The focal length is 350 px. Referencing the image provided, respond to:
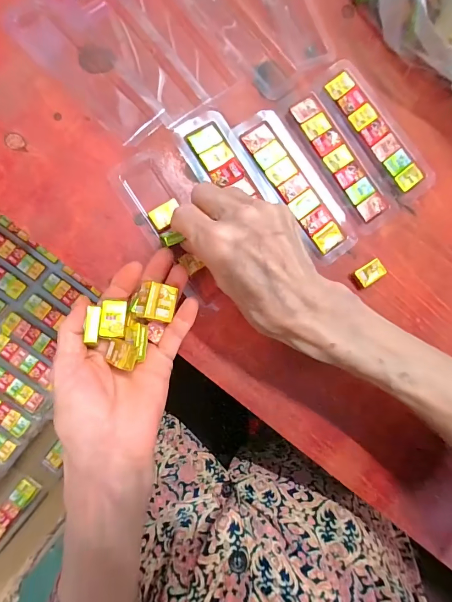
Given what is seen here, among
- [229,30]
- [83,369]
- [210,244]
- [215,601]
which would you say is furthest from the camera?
[229,30]

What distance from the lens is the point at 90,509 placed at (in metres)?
0.21

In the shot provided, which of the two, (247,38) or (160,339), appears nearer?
(160,339)

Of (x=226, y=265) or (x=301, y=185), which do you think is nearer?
(x=226, y=265)

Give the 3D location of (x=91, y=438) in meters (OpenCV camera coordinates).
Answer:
(-0.078, 0.080, 0.205)

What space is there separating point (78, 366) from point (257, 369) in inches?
5.48

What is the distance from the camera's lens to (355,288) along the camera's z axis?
310mm

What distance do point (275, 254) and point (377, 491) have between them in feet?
0.77

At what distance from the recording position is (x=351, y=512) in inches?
13.56

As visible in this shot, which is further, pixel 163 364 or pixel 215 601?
pixel 215 601

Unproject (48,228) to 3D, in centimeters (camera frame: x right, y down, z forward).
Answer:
(-13.7, -5.6, 27.3)

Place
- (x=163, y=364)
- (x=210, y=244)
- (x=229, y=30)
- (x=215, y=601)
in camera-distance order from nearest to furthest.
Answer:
(x=210, y=244)
(x=163, y=364)
(x=215, y=601)
(x=229, y=30)

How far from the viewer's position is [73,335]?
0.751 ft

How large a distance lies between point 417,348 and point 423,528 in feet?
0.64

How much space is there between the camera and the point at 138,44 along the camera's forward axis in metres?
0.29

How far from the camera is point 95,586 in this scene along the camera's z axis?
0.23 m

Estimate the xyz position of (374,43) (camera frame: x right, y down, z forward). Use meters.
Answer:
(0.138, -0.240, 0.328)

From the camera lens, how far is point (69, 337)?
228 millimetres

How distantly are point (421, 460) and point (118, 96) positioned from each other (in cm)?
41.1

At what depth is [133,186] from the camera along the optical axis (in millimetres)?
279

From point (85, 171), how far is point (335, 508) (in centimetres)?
37.1

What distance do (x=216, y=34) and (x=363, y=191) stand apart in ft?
0.60

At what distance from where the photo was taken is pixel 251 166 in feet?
0.95
